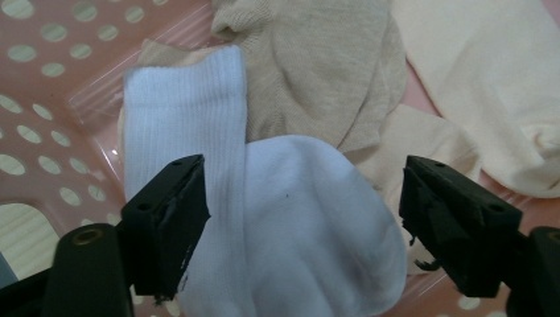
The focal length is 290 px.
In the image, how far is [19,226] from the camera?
0.488 ft

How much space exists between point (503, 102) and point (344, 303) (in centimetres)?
12.9

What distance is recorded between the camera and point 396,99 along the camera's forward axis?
142 millimetres

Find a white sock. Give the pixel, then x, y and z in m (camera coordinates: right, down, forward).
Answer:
(278,218), at (-0.001, 0.026, 0.122)

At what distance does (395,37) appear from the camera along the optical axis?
0.142m

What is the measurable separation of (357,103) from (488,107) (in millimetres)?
75

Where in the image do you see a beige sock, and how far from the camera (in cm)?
(317, 73), 12.6 cm

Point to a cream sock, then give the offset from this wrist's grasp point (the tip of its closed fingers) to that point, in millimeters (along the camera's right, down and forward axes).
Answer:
[490,93], offset (99, -41, 33)

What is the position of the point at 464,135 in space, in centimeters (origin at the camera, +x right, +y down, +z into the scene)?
(9.1, -1.2, 14.1)

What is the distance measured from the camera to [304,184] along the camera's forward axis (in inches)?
4.71

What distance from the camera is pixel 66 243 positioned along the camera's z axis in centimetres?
6.0

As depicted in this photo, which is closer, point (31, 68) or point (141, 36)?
point (31, 68)

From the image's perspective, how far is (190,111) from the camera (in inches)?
4.97

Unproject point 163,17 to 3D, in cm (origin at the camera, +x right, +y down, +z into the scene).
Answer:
(-5.9, -7.1, 14.3)

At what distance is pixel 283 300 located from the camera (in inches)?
4.81

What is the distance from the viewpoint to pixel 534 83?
14.8 cm

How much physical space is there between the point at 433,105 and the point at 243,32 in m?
0.104

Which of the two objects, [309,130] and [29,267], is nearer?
[309,130]

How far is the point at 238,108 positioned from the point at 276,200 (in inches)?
1.62

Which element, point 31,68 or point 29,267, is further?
point 29,267
